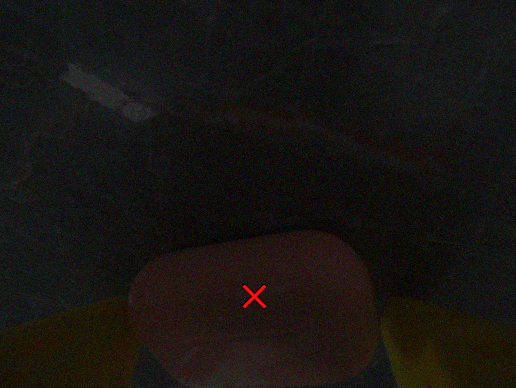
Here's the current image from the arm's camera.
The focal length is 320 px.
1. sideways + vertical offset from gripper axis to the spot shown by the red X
0.2 cm left, 2.3 cm up
